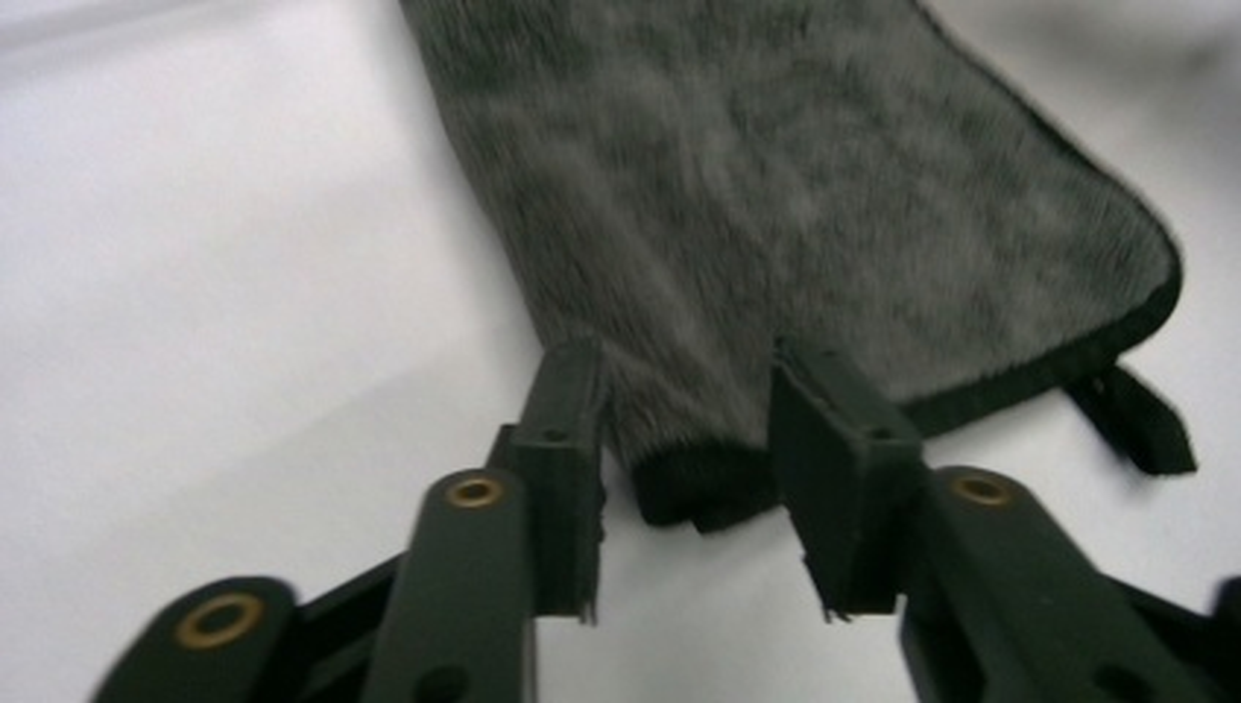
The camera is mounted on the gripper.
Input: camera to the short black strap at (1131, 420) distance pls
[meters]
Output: Roughly 0.15 meters.
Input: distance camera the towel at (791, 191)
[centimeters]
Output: Close to 16 centimeters.
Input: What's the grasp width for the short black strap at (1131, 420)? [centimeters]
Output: Around 2 centimeters across.
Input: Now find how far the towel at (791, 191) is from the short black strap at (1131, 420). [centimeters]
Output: Somewhere around 10 centimeters.
